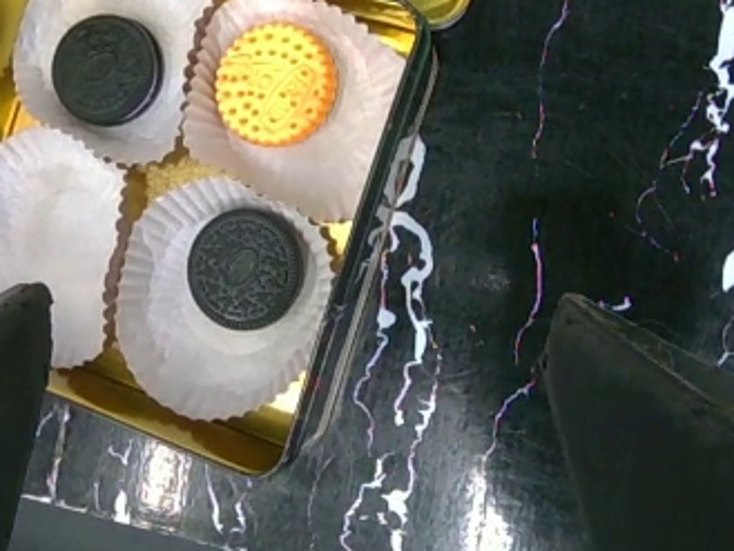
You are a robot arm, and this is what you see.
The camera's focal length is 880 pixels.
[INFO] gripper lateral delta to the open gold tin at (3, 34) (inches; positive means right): -4.6
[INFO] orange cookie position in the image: (273, 85)
